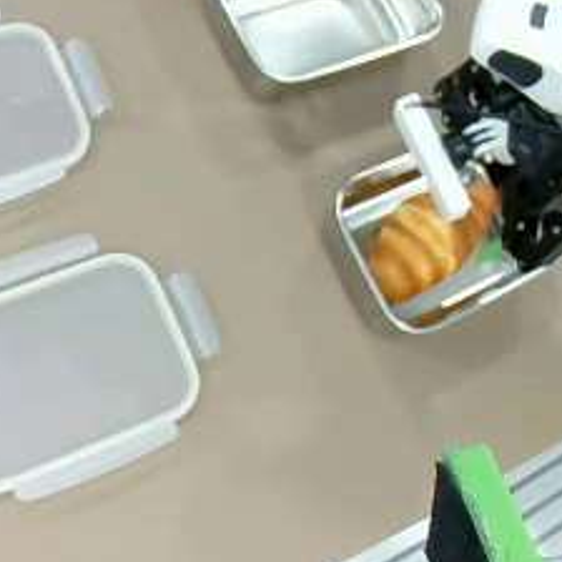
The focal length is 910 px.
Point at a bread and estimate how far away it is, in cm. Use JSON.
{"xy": [417, 249], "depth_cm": 67.3}
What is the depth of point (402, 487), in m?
0.66
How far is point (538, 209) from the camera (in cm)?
56.6
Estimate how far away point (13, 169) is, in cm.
66.8
